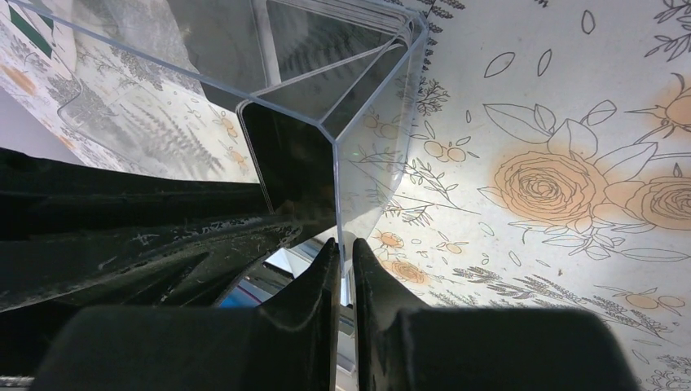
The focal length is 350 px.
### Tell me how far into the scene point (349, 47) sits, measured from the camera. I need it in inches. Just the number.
5.4

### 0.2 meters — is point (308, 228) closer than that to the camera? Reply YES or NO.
YES.

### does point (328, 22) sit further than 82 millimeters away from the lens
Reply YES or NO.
YES.

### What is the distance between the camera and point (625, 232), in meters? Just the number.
0.138

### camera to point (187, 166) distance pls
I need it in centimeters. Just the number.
35.1

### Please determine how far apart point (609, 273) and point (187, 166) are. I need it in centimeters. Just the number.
34.5

